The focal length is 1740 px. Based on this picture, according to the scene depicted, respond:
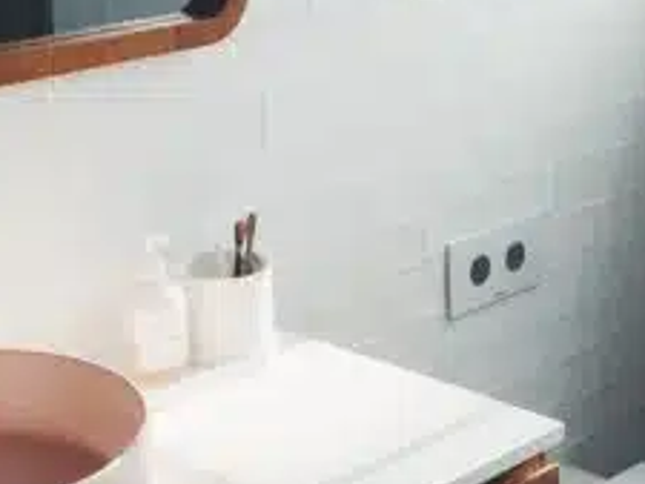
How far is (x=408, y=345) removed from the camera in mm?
2244

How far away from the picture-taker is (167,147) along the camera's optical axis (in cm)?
190

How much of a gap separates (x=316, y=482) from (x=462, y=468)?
0.13m

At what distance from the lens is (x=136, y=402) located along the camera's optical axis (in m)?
1.53

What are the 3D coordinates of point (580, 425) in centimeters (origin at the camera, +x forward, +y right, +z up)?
(257, 38, -27)

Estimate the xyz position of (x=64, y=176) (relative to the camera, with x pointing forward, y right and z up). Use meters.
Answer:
(1.81, -0.26, 0.07)

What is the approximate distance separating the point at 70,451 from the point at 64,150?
0.34 metres

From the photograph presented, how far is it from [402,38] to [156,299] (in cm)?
51

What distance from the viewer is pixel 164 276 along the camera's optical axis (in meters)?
1.86

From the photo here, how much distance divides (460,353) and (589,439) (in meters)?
0.38

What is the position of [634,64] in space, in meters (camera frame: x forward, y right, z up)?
(2.47, 0.45, 0.26)

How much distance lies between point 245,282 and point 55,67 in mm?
302

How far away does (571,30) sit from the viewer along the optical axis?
2355 millimetres

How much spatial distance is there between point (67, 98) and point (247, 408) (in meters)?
0.36

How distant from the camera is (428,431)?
168cm

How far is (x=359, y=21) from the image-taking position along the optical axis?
2.06 m

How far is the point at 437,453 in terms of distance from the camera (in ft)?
5.34

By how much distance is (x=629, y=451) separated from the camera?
2672mm
